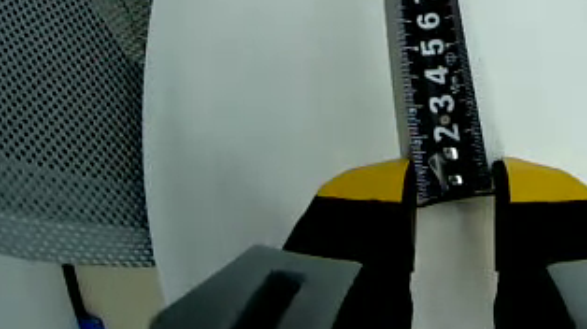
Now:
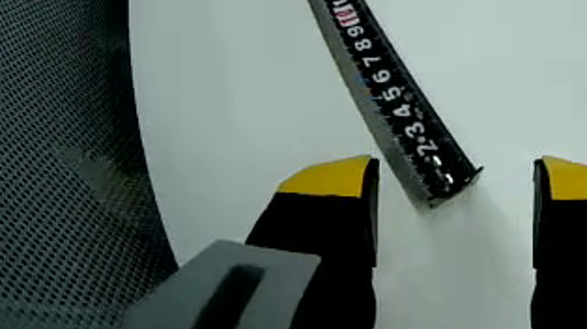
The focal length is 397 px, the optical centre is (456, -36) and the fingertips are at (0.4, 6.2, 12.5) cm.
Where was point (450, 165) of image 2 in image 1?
[464, 163]
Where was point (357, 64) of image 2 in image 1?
out of view
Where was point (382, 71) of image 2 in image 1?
[431, 15]
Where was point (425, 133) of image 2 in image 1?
[452, 113]
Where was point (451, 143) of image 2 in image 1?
[476, 135]
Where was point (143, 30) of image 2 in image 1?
out of view
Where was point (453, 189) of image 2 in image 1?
[453, 195]
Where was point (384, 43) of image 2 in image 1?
out of view
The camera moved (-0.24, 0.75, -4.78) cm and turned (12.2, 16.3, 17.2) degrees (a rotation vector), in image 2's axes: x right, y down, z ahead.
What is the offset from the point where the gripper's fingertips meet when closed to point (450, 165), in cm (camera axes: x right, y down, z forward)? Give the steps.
Match in image 1: (464, 163)
Lens distortion: significant, but it mostly cancels in the depth
With the camera's turn undone = (464, 163) rotated by (-12.2, -16.3, -17.2) degrees = (426, 291)
Disparity in y = 291 - 165 = 126 px
Pixels from centre = 291 - (-36) = 327 px
Depth = (focal length * move down - pixels from centre * move ahead) / disparity = (397 * 0.75 - 327 * (-4.78)) / 126 = (297.75 - (-1563.06)) / 126 = 1860.81 / 126 = 14.8 cm
Right of the camera ~ -0.2 cm
Down from the camera ~ 8.2 cm
Offset = (right, down, depth) - fingertips = (-0.2, 8.2, 14.8) - (0.4, 6.2, 12.5) = (-0.6, 2.0, 2.3) cm
Would the fingertips close on that exact spot? no
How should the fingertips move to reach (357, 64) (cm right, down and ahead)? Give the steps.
Match in image 1: out of view, so can't triangulate
Depth ~ 18.2 cm
Right of the camera ~ -4.7 cm
Down from the camera ~ 4.8 cm
Offset = (right, down, depth) - fingertips = (-4.7, 4.8, 18.2) - (0.4, 6.2, 12.5) = (-5.1, -1.4, 5.7) cm
Would the fingertips close on that exact spot? no
